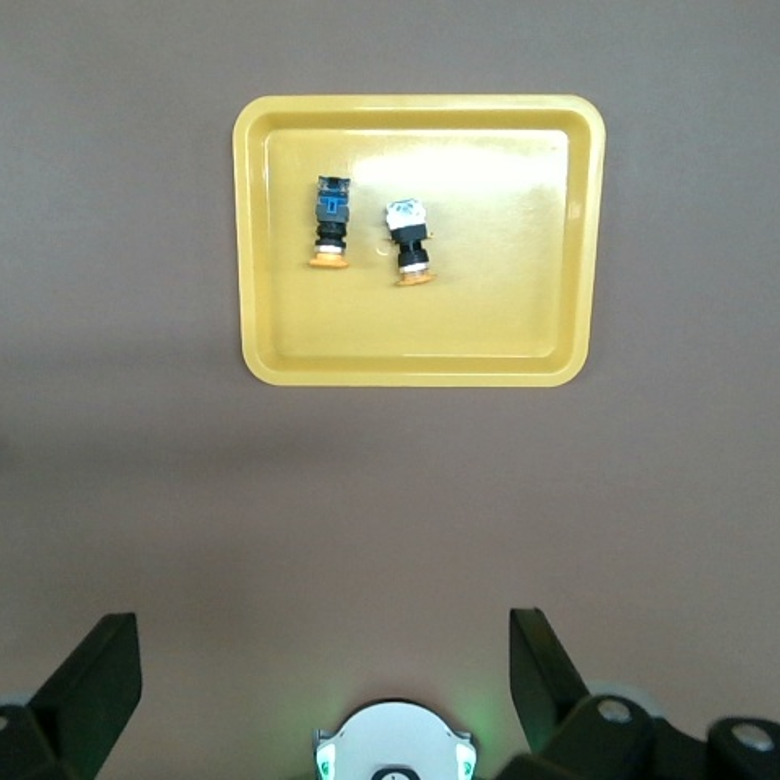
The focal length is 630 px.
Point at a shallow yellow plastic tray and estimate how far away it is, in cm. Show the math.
Location: (501, 169)
Endpoints: (238, 241), (595, 241)
Size in the image = 595 − 238 = 357 px
Real size ≈ 33.3 cm
Distance from the camera = focal length × real size / size in the image = 630 × 33.3 / 357 = 58.8 cm
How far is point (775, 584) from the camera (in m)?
0.678
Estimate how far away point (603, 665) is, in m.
0.710
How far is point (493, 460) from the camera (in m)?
0.656
